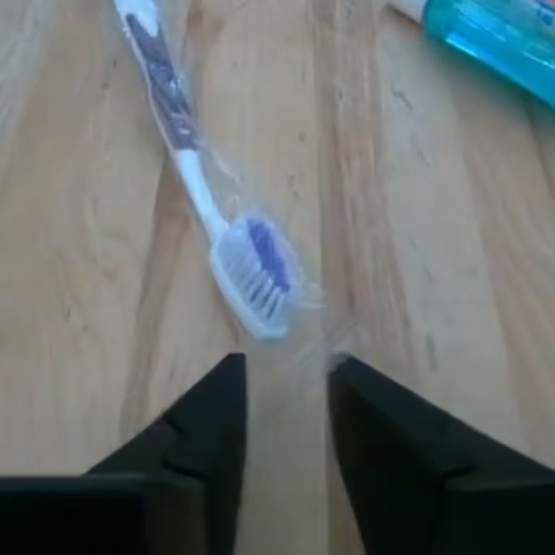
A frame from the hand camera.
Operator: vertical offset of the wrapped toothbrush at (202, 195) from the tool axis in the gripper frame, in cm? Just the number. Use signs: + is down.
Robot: -2.9
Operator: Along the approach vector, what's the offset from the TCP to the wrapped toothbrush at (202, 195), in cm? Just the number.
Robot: 5.0
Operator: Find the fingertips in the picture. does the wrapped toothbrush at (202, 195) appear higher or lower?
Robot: higher
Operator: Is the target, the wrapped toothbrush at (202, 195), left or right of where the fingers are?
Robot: left
